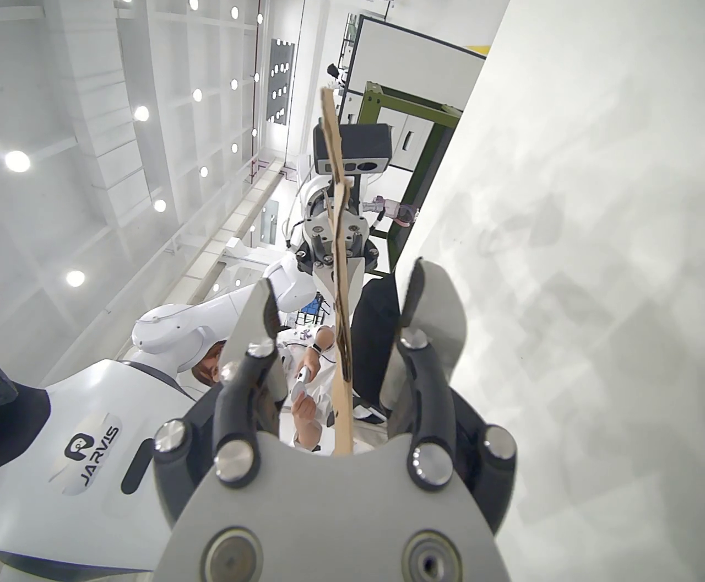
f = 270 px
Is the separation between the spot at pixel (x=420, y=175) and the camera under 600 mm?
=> no
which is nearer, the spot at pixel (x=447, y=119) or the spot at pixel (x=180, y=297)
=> spot at pixel (x=447, y=119)
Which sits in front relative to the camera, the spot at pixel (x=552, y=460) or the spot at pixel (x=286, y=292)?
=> spot at pixel (x=552, y=460)
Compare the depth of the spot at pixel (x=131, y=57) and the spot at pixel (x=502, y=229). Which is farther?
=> spot at pixel (x=131, y=57)
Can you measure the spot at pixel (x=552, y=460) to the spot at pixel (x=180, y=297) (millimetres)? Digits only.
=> 5663
